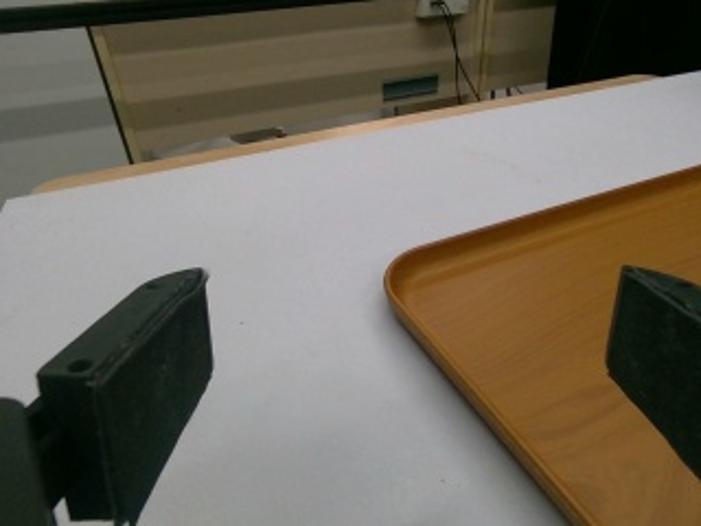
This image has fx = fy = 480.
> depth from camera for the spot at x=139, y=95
125.7 cm
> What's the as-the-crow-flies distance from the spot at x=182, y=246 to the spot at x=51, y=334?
8.7 cm
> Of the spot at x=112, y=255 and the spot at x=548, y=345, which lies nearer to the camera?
the spot at x=548, y=345
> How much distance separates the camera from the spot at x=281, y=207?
32.9 cm
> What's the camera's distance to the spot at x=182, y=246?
29.0 cm
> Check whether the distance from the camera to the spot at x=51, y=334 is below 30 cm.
yes
